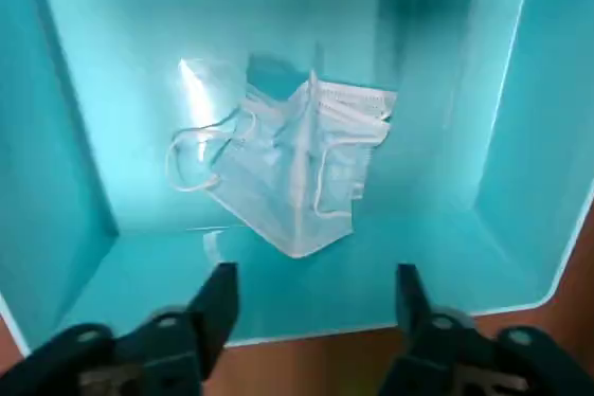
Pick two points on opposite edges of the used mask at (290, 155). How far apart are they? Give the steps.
Real size ≈ 12.4 cm
Edge pixels: (211, 125), (365, 183)
Apparent size = √((365 - 211)² + (183 - 125)²) = 165 px
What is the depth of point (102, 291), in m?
0.271
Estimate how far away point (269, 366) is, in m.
0.419
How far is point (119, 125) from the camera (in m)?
0.272
